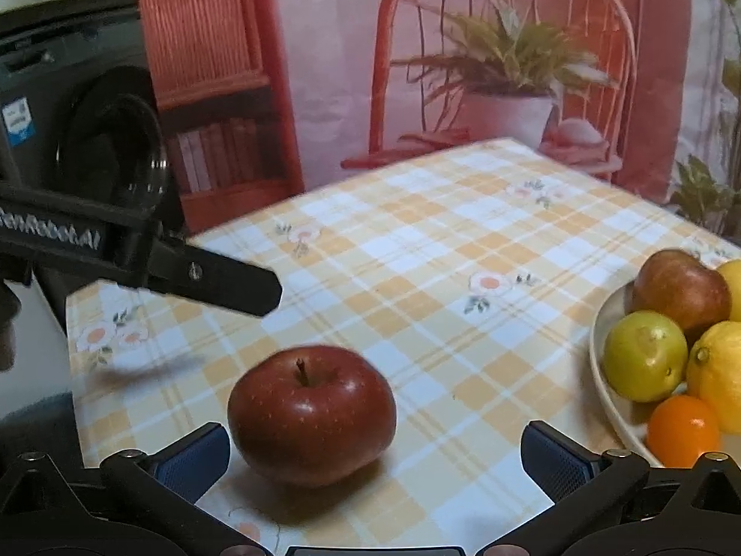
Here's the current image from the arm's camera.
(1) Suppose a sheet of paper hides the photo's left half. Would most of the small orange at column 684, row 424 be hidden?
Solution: no
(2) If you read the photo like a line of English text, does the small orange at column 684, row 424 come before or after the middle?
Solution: after
